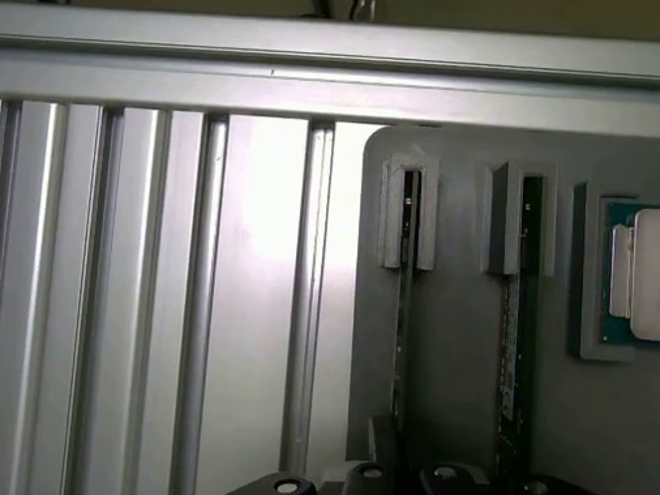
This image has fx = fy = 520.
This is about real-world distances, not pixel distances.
(1) Tell me the distance between the spot at pixel 620,265 and the spot at pixel 626,222.
Solution: Approximately 0.6 in.
(2) Report the depth value at the spot at pixel 612,351.
Solution: Approximately 6.2 in.
(3) Could you estimate how far the spot at pixel 449,80 is from the camera?
Solution: Approximately 7.4 in.
(4) From this vantage point, how far off is the spot at pixel 620,265?
Solution: Approximately 6.2 in.
